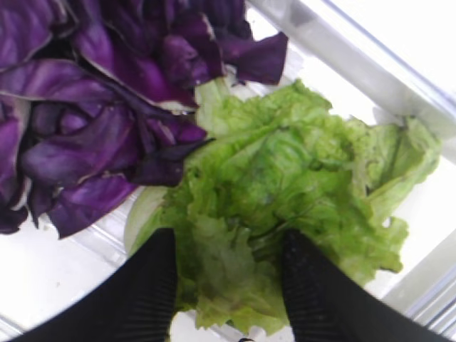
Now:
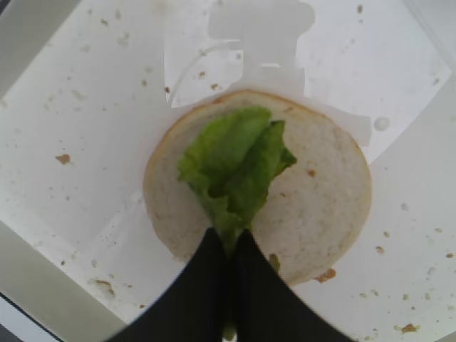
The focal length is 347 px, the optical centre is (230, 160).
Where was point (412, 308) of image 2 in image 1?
out of view
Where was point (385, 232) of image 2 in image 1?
out of view
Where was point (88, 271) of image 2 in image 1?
out of view
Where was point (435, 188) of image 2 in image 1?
out of view
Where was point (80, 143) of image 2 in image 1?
out of view
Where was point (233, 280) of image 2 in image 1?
on the gripper
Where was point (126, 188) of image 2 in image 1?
out of view
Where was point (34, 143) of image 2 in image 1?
out of view
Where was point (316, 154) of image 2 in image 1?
out of view
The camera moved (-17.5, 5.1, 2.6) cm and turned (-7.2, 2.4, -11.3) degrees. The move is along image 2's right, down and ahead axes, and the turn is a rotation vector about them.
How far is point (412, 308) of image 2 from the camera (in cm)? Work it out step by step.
Match in image 1: out of view, so can't triangulate
Depth by eye ≈ 17.7 cm
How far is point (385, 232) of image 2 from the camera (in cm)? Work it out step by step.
Match in image 1: out of view, so can't triangulate
Depth by eye ≈ 16.3 cm
